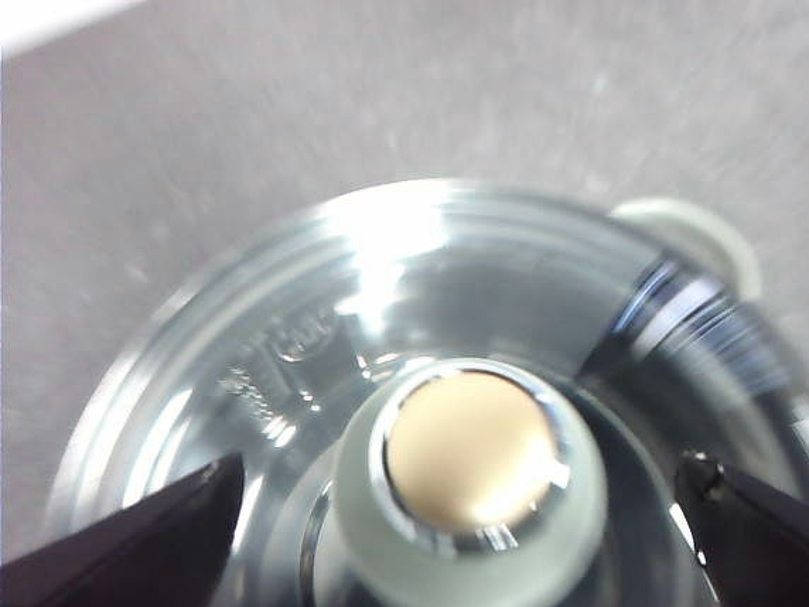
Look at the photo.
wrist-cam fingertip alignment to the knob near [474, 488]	0.003 m right / 0.011 m down.
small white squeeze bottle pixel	No small white squeeze bottle in this image.
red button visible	No.
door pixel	No door in this image.
